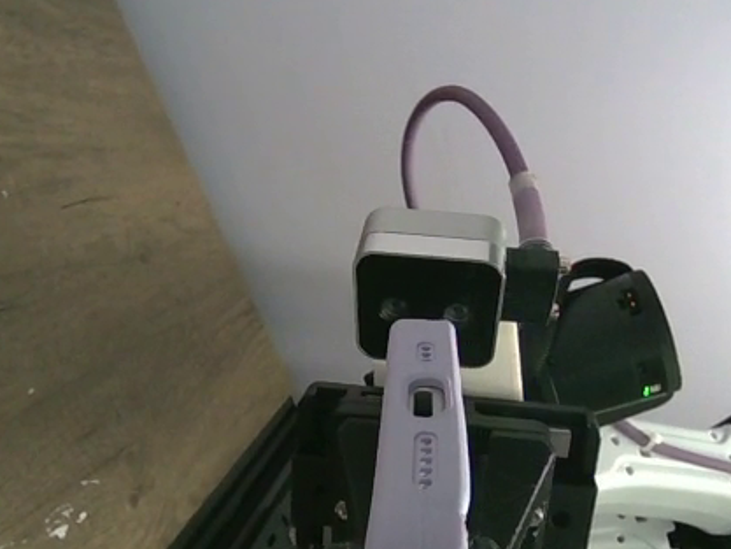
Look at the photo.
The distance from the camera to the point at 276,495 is 25.2 inches.
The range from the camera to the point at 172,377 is 22.3 inches.
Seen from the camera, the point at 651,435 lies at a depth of 15.5 inches.
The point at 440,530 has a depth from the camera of 3.2 inches.
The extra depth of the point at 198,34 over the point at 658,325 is 19.4 inches.
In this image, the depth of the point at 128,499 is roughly 18.3 inches.
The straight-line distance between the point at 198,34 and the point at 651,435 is 24.5 inches.
